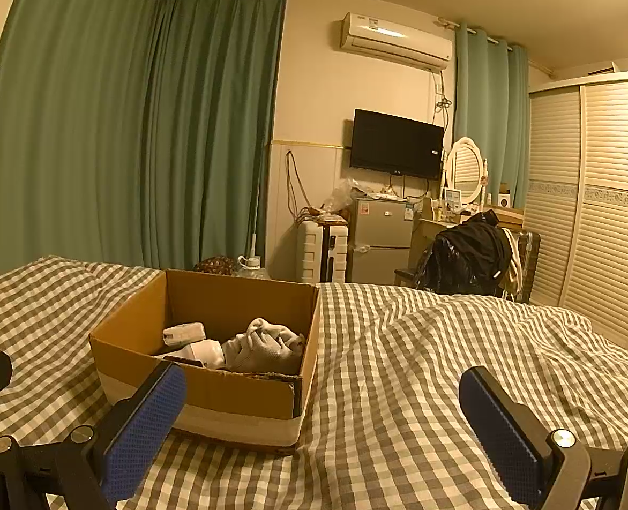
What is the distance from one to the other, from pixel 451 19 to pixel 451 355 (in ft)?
9.81

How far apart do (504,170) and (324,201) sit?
1.61 m

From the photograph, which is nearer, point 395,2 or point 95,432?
point 95,432

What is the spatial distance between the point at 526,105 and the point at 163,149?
3.08 m

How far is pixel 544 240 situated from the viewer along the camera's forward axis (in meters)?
2.31

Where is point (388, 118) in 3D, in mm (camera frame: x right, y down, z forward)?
(533, -1002, 2228)

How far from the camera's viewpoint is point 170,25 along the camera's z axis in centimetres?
188.1

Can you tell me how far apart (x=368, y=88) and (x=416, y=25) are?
2.616 feet

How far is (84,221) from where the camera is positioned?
1.29 meters

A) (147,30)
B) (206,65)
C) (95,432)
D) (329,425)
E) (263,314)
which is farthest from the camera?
(206,65)

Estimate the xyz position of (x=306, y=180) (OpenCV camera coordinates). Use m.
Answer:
(-0.056, -0.528, 2.302)

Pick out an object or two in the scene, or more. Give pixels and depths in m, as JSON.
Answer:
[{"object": "packet", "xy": [184, 334], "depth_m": 0.380}, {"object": "cloth", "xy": [265, 346], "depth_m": 0.317}]

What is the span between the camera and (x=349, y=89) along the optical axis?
7.285 feet

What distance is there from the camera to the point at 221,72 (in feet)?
6.88

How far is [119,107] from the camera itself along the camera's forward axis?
1551 mm

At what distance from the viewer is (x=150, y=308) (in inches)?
15.26

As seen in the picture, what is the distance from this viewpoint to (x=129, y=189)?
192.5 centimetres

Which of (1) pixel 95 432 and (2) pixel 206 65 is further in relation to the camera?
(2) pixel 206 65
